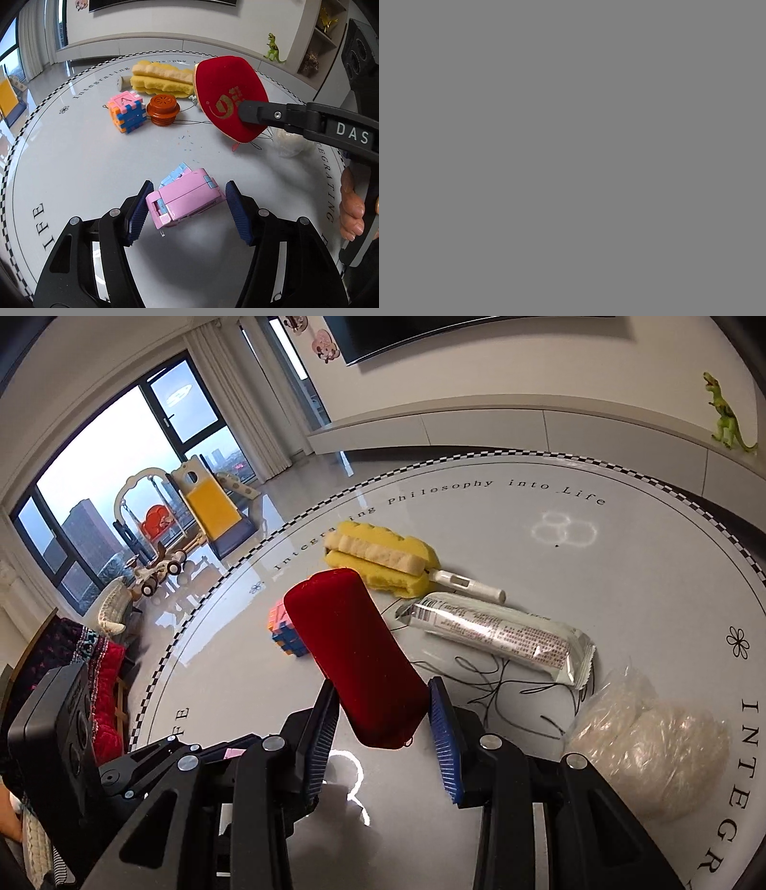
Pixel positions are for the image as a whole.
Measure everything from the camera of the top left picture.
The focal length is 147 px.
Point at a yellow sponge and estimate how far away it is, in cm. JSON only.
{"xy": [161, 81], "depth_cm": 20.2}
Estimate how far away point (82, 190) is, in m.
0.120
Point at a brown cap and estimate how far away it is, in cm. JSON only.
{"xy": [163, 110], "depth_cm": 17.2}
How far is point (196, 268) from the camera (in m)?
0.095
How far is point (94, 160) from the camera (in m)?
0.144
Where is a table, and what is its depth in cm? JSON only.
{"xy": [82, 154], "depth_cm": 14.5}
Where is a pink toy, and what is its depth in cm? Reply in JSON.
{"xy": [185, 199], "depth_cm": 8.4}
